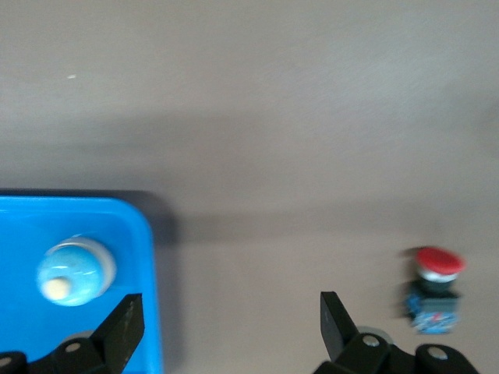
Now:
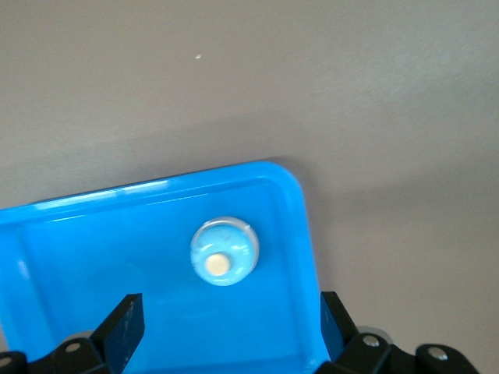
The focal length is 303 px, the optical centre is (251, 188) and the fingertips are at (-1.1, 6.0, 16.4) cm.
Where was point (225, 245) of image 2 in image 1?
[69, 271]
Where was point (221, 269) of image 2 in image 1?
[60, 293]
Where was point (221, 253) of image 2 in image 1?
[63, 278]
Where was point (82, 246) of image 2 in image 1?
out of view
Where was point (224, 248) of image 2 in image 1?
[68, 273]
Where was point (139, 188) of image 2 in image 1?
out of view
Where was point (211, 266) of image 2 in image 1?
[51, 290]
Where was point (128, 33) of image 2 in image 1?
out of view
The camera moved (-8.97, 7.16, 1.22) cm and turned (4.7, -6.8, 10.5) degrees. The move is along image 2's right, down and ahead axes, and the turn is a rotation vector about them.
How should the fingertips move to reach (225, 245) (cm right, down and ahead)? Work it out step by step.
In image 1: (69, 271)
Lens distortion: small
With the camera's turn undone = (69, 271) rotated by (-4.7, 6.8, -10.5) degrees = (130, 321)
Shift in x = 130 - 225 = -95 px
Pixels from centre = 130 - 251 = -121 px
Depth = (focal length * move right - pixels from centre * move ahead) / shift = (303 * (-8.97) - (-121) * 1.22) / (-95) = (-2717.91 - (-147.62)) / (-95) = -2570.29 / (-95) = 27.1 cm
Right of the camera = (x - centre x) * depth / focal length = (225 - 251) * 27.1 / 303 = -2.3 cm
Down from the camera = (y - centre y) * depth / focal length = (245 - 188) * 27.1 / 303 = 5.1 cm
Offset = (right, down, depth) - fingertips = (-2.3, 5.1, 27.1) - (-1.1, 6.0, 16.4) = (-1.2, -0.9, 10.7) cm
Would the fingertips close on that exact spot? no
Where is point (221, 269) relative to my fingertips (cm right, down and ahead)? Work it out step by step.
In image 1: (60, 293)
Lens distortion: small
With the camera's turn undone = (60, 293) rotated by (-4.7, 6.8, -10.5) degrees = (124, 344)
Shift in x = 124 - 221 = -97 px
Pixels from centre = 124 - 251 = -127 px
Depth = (focal length * move right - pixels from centre * move ahead) / shift = (303 * (-8.97) - (-127) * 1.22) / (-97) = (-2717.91 - (-154.94)) / (-97) = -2562.97 / (-97) = 26.4 cm
Right of the camera = (x - centre x) * depth / focal length = (221 - 251) * 26.4 / 303 = -2.6 cm
Down from the camera = (y - centre y) * depth / focal length = (269 - 188) * 26.4 / 303 = 7.1 cm
Offset = (right, down, depth) - fingertips = (-2.6, 7.1, 26.4) - (-1.1, 6.0, 16.4) = (-1.5, 1.1, 10.0) cm
Would the fingertips close on that exact spot? no
